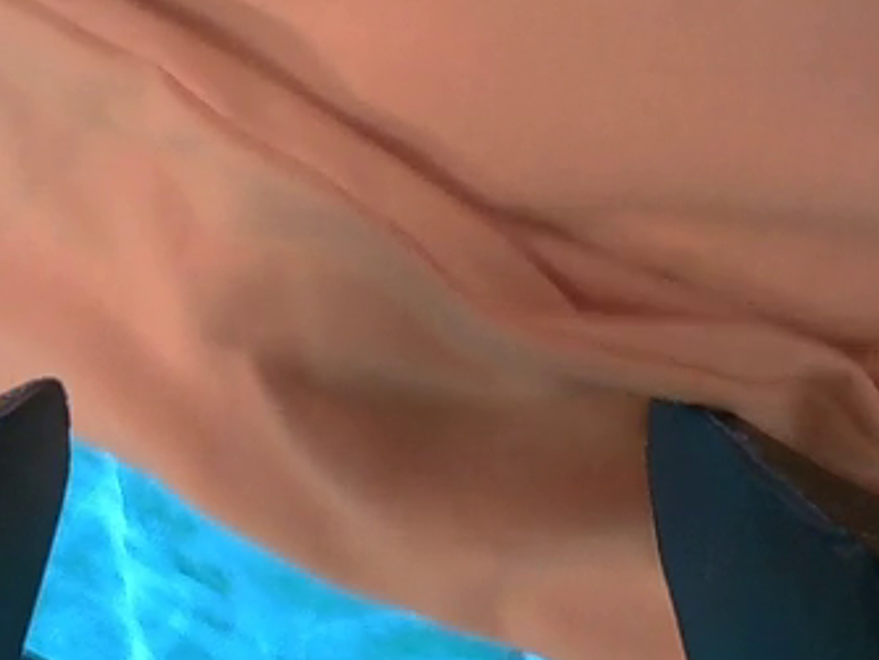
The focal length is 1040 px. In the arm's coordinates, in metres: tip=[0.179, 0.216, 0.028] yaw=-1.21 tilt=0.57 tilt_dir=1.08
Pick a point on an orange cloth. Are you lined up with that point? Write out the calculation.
Orange cloth: pixel (388, 67)
Spot straight below the gripper: (390, 360)
Offset right in the picture ≈ -0.001 m
Offset up in the picture ≈ 0.045 m
Picture right, in the arm's axes = (cos(yaw), sin(yaw)) = (cos(-1.21), sin(-1.21)) = (0.353, -0.936)
Picture up, in the arm's axes = (-sin(yaw), cos(yaw)) = (0.936, 0.353)
Move = offset right · picture right + offset up · picture up = -0.001 · (0.353, -0.936) + 0.045 · (0.936, 0.353) = (0.042, 0.017) m
Goal = tip + move = (0.179, 0.216) + (0.042, 0.017) = (0.221, 0.233) m
Length of the move = √(0.042² + 0.017²) = 0.045 m
Lined up (within 0.02 m)? 0.045 ≥ 0.02, so no
